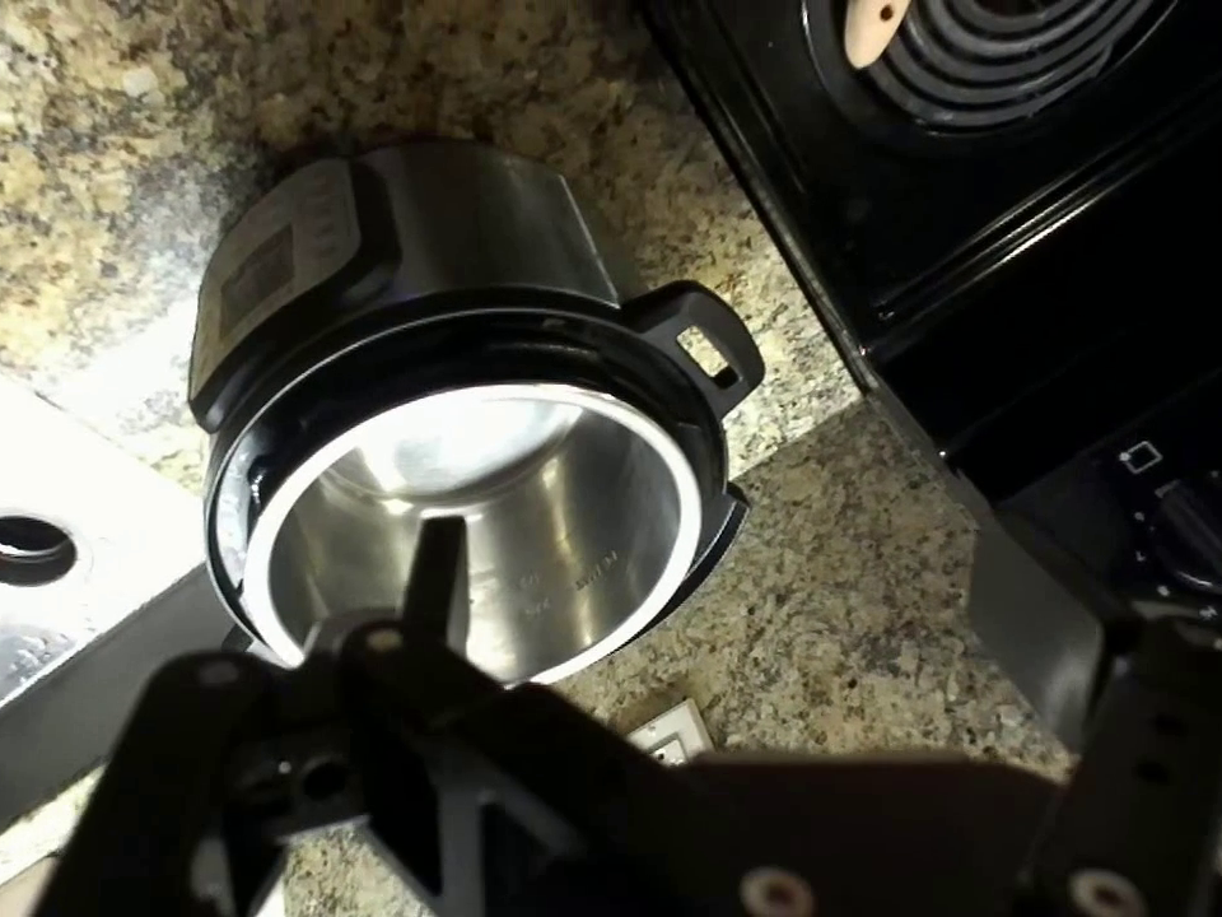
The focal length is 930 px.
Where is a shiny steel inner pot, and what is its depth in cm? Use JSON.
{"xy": [559, 559], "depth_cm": 49.0}
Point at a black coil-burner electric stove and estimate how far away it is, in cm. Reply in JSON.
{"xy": [1069, 229], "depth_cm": 54.5}
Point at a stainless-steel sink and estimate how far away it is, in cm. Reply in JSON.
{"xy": [50, 688], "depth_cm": 89.9}
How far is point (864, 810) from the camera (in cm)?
8.9
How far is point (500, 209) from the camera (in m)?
0.410
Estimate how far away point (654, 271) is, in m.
0.584
